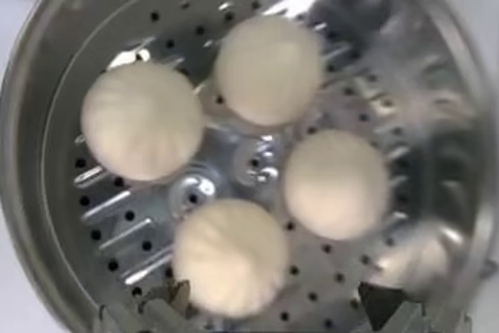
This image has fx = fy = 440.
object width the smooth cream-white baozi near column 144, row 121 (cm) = 7
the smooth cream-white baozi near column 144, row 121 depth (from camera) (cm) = 26
